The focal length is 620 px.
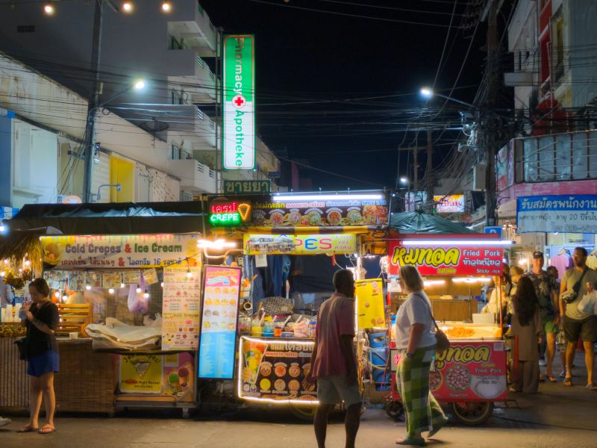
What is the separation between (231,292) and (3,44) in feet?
83.2

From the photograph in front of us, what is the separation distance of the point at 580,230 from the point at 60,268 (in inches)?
418

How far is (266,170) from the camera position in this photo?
5616cm

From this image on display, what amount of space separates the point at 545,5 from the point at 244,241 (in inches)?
694

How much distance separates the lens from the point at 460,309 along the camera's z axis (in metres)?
10.2

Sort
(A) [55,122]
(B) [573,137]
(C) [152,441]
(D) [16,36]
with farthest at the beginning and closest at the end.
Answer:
(D) [16,36] > (A) [55,122] > (B) [573,137] > (C) [152,441]

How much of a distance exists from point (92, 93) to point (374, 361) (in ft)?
39.6

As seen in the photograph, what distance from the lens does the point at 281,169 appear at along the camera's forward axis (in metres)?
72.4

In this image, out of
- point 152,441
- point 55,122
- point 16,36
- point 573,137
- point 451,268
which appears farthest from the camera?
point 16,36

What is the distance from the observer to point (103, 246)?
8.97 metres

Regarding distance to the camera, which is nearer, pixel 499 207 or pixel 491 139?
pixel 491 139

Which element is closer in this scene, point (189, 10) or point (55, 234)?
point (55, 234)

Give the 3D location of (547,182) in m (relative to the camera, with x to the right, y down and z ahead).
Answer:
(6.29, -1.05, 15.75)

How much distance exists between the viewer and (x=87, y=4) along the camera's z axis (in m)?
29.9

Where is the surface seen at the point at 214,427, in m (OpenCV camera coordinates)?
(-1.05, 2.53, 7.76)

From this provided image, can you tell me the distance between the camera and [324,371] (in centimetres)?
595

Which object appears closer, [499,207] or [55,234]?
[55,234]

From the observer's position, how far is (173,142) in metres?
32.3

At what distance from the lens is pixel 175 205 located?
9289 mm

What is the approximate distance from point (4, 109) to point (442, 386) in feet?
48.9

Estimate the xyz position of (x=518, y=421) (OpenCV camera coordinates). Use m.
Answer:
(2.80, 2.51, 7.93)

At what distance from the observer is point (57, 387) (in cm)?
841

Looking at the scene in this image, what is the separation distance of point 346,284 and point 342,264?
25.3ft
